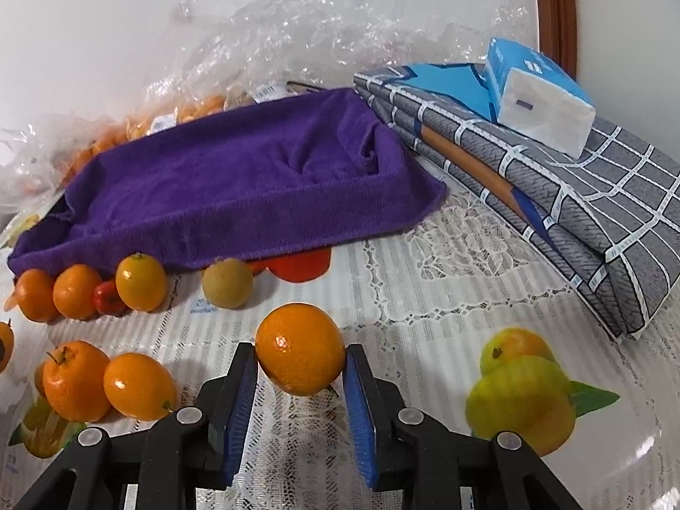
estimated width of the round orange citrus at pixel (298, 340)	2.9 centimeters.
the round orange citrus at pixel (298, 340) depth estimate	10.6 centimeters.
